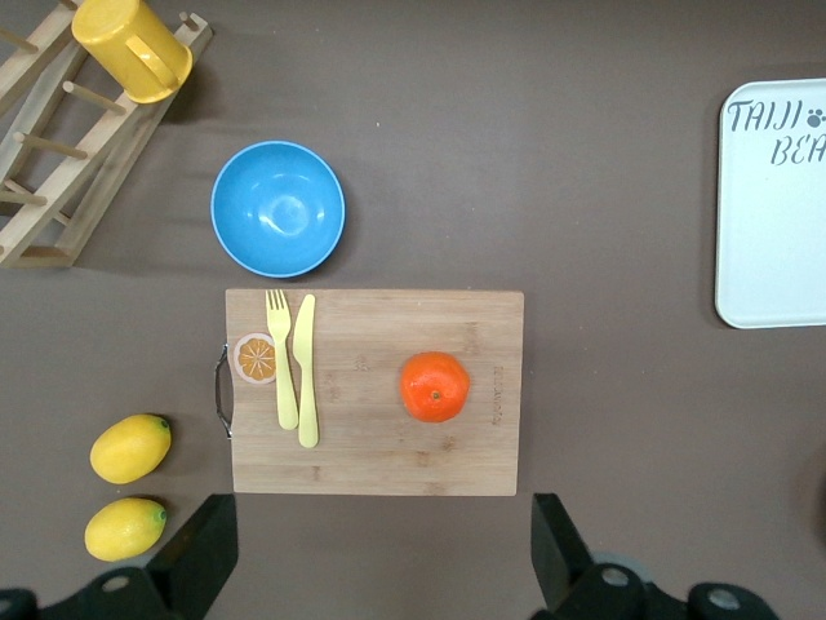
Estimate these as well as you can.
Q1. Quick check: width of the blue bowl located at 276,194? Measure in inches. Number only.
A1. 5.1

